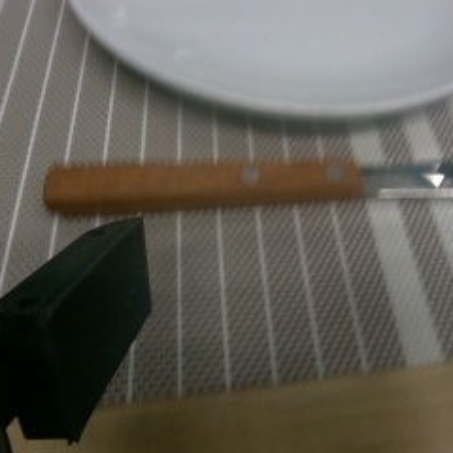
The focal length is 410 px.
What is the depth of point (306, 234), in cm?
13.5
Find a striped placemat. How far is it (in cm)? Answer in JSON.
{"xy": [284, 291], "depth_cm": 12.6}
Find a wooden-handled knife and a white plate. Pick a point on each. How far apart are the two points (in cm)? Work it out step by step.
Wooden-handled knife: at (265, 184), depth ≈ 13.1 cm
White plate: at (302, 46), depth ≈ 17.8 cm
Gap in the image plane ≈ 6.7 cm
Depth gap = 17.8 - 13.1 = 4.7 cm
Straight-line distance = √(gap in the image plane² + depth gap²) = √(6.7² + 4.7²) = 8.2 cm
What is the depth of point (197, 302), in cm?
12.2
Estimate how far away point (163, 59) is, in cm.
15.2
